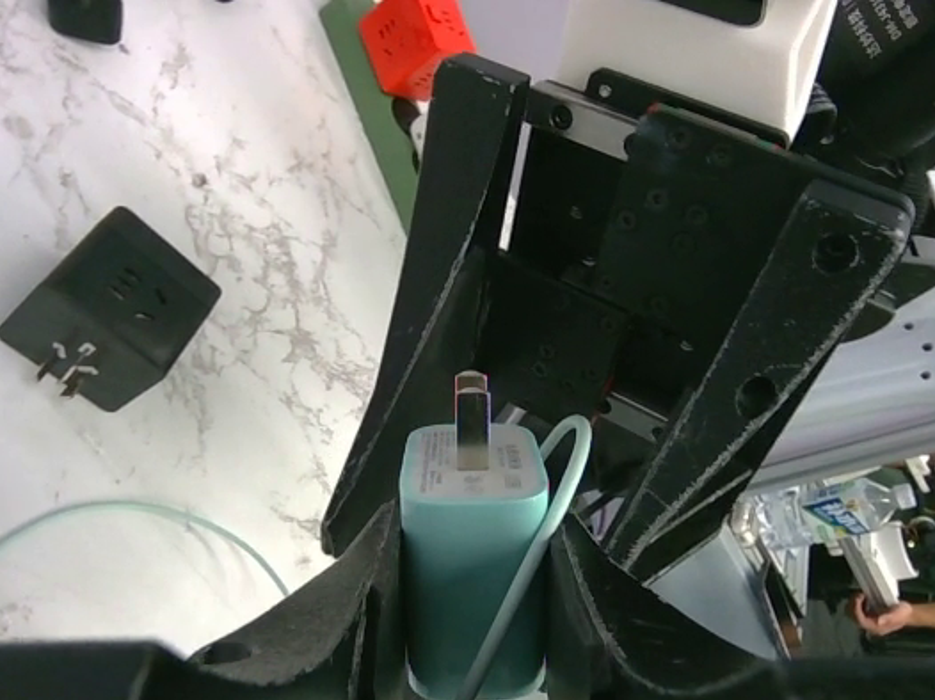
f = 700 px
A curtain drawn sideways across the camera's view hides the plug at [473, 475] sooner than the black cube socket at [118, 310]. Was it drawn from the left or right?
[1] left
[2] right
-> 2
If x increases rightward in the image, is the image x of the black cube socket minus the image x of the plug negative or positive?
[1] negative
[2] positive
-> 1
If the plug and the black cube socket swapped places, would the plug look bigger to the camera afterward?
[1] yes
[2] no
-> 2
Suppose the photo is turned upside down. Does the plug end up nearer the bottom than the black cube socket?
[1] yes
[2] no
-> 2
